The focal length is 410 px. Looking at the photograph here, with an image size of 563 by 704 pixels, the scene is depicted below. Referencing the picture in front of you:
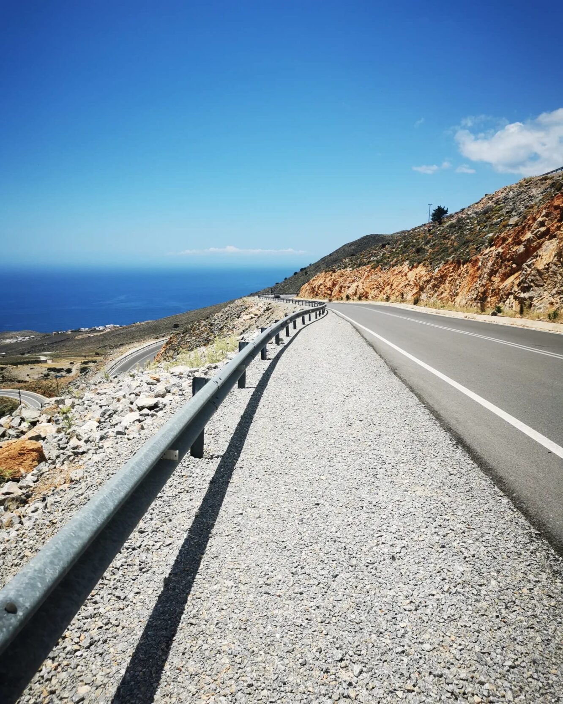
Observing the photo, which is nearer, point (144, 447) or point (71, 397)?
point (144, 447)

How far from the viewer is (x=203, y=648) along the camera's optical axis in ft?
6.04

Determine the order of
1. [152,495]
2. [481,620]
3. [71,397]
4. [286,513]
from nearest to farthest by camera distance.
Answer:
[481,620]
[152,495]
[286,513]
[71,397]

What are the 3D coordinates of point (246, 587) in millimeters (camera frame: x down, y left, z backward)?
(1276, 189, -2205)

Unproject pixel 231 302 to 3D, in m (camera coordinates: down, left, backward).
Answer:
(-8.62, 8.73, -70.88)

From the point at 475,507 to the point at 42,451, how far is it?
497 cm

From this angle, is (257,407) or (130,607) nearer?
(130,607)

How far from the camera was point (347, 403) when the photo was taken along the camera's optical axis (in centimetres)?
538

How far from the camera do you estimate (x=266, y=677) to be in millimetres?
1694

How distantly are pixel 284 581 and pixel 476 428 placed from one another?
317 cm

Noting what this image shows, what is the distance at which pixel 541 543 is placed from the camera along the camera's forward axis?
8.36ft

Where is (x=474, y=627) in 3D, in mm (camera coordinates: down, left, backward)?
(1307, -919, -1933)

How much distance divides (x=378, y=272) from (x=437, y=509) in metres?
50.5

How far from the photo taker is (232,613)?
2.03 metres

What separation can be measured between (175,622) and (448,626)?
1.31 metres

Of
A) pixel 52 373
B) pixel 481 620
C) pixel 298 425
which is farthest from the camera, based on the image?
pixel 52 373

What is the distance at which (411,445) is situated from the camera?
4016 mm

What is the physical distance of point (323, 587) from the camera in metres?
2.19

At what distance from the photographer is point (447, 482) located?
331 cm

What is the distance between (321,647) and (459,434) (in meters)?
3.09

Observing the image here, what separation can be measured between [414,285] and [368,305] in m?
7.29

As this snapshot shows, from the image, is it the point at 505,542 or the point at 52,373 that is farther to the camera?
the point at 52,373

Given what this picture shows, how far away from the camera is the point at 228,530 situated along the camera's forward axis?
269 centimetres
